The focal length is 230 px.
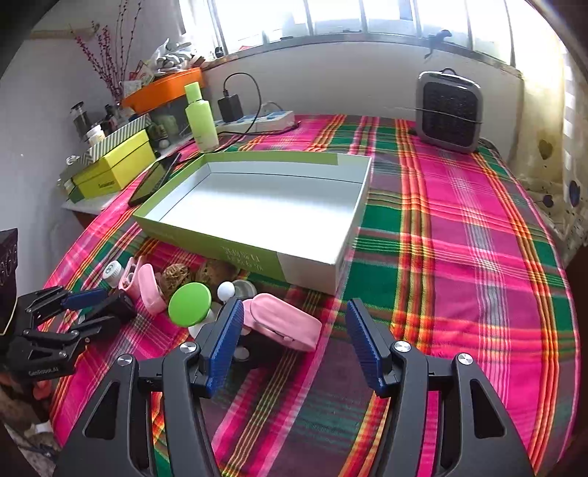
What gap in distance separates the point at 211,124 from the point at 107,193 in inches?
13.27

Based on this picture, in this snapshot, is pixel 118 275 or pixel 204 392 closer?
pixel 204 392

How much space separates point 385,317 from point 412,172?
0.200 meters

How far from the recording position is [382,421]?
0.090 meters

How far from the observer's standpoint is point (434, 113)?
0.261m

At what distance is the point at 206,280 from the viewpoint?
15.6 centimetres

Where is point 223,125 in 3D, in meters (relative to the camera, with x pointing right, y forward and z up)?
(-0.167, 0.474, 0.294)

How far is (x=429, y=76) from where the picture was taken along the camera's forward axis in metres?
0.227

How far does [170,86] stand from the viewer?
17.21 inches

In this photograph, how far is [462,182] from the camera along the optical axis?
22.3 centimetres

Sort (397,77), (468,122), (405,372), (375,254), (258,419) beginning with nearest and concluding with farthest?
(405,372), (258,419), (375,254), (468,122), (397,77)

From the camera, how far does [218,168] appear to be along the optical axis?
31.3 cm

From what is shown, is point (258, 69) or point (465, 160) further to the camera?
point (258, 69)

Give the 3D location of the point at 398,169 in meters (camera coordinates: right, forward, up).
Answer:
(0.137, 0.255, 0.099)

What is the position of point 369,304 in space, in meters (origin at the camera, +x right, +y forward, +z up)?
(0.053, 0.144, -0.039)

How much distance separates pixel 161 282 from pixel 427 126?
41.5 cm

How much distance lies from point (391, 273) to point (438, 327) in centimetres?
5.5

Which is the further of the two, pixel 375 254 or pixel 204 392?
pixel 375 254

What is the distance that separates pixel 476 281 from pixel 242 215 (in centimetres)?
23.0

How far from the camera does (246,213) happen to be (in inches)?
9.25

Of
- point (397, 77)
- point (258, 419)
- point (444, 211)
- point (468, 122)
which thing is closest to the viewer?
point (258, 419)

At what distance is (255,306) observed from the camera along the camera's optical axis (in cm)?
11.4

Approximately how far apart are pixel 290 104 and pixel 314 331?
63.1 centimetres
